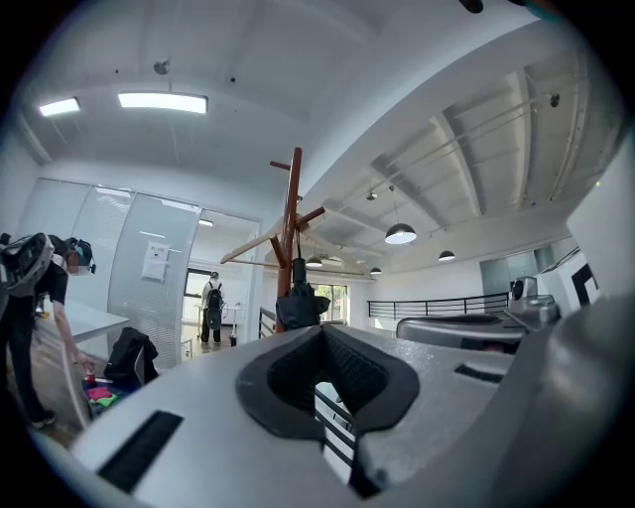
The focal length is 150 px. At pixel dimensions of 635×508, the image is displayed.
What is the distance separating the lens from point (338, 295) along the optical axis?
637.3 cm

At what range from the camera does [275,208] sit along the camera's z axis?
249.4cm

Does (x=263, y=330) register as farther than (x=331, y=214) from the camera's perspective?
No

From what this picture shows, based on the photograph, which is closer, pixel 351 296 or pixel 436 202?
pixel 436 202

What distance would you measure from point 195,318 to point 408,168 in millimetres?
6879

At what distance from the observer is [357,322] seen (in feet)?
20.534

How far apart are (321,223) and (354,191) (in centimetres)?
144.7

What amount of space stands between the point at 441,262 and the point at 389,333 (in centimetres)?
367.8

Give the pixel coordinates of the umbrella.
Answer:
[297,304]

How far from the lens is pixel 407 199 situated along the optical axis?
10.836 ft

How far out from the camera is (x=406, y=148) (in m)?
2.258

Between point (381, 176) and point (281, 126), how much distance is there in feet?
6.710

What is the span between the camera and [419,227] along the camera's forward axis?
460.9 centimetres

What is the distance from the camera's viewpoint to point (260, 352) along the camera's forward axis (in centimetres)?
6.9

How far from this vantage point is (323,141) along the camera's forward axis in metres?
1.430

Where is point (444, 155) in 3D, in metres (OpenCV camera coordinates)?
(2.461, -1.910, 2.084)

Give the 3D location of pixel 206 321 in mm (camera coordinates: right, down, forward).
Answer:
(-2643, 1634, 2889)
